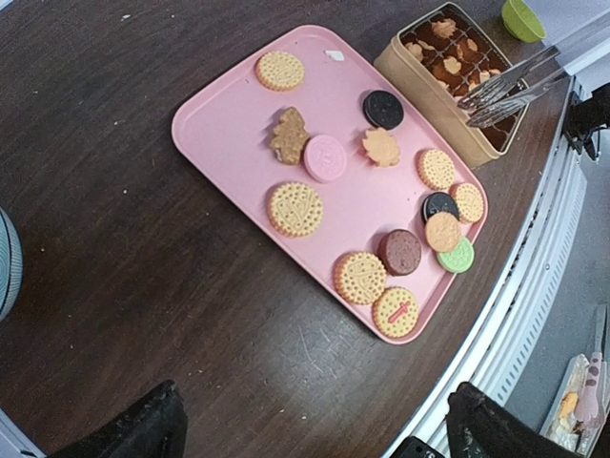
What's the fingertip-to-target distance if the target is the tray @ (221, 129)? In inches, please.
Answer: 9.7
